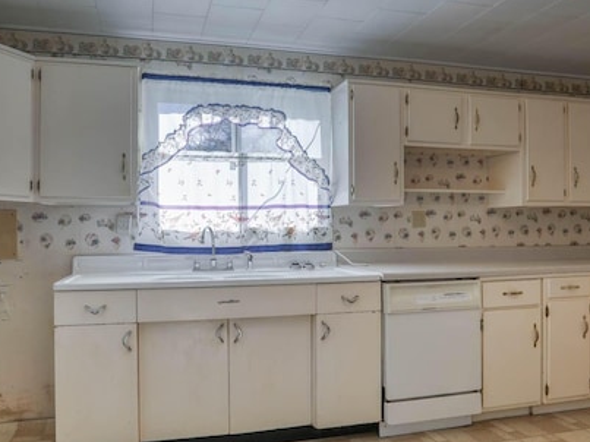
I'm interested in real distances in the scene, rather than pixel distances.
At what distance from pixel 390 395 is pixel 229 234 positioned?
4.26 ft

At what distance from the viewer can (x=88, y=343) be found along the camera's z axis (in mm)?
1917

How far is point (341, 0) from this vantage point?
235 cm

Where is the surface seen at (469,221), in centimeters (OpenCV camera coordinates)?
(124, 1, 333)

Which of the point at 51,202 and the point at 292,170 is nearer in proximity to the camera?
the point at 51,202

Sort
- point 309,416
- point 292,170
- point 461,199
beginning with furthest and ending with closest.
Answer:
point 461,199 → point 292,170 → point 309,416

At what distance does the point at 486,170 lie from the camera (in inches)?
134

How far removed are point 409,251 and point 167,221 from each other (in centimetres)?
169

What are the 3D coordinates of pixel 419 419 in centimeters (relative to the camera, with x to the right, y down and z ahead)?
(67, 110, 248)

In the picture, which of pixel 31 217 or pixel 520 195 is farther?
pixel 520 195

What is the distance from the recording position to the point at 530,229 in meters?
3.52

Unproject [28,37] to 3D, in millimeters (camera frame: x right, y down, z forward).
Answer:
(-1586, -1096, 2365)

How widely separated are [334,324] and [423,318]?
0.53 meters

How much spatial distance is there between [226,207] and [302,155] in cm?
59

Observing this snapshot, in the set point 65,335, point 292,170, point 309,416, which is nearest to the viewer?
point 65,335

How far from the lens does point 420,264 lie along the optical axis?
300 cm

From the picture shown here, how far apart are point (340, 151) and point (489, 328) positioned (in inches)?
54.2

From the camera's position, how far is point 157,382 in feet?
6.71

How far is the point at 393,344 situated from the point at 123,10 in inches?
93.3

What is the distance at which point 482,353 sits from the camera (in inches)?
105

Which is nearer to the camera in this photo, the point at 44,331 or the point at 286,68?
the point at 44,331

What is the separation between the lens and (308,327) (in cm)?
232

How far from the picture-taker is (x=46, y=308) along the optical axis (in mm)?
2351
